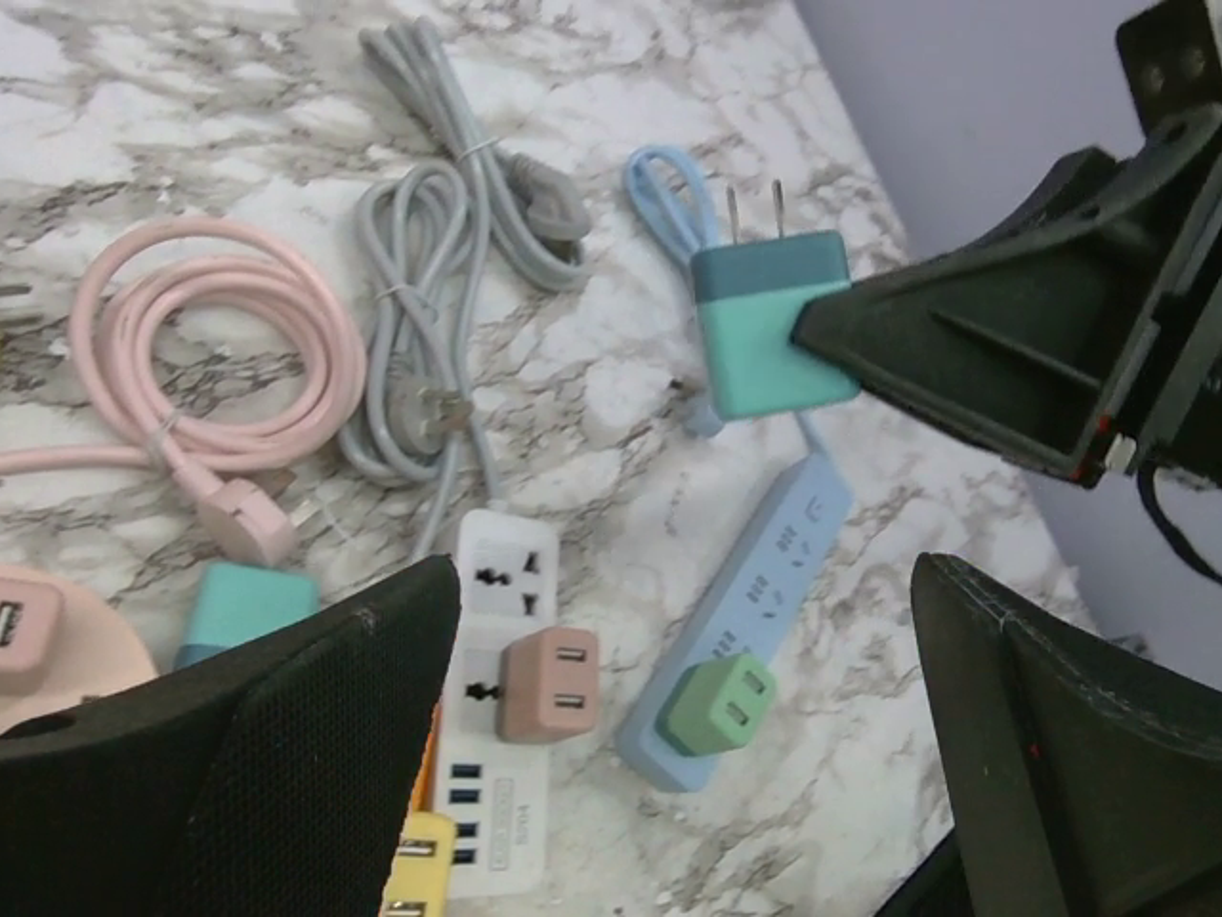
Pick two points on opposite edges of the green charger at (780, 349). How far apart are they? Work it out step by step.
Real span ≈ 4.4 cm
Edges: (765, 241), (789, 409)
Span in the image = √((789 − 765)² + (409 − 241)²) = 170 px
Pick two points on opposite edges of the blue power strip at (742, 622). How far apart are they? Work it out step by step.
Real span ≈ 4.9 cm
Edges: (702, 598), (778, 643)
Span in the image = √((778 − 702)² + (643 − 598)²) = 88 px
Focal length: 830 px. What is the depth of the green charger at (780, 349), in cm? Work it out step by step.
Distance = focal length × real span / span in the image = 830 × 4.4 / 170 = 21.5 cm
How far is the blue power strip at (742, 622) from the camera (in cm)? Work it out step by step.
Distance = focal length × real span / span in the image = 830 × 4.9 / 88 = 46.2 cm
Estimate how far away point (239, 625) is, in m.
0.300
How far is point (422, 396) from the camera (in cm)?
36.6
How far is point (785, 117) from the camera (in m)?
0.710
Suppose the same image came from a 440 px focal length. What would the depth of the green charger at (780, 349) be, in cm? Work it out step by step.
Distance = focal length × real span / span in the image = 440 × 4.4 / 170 = 11.4 cm
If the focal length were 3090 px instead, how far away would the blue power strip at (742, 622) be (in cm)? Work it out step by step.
Distance = focal length × real span / span in the image = 3090 × 4.9 / 88 = 172.1 cm
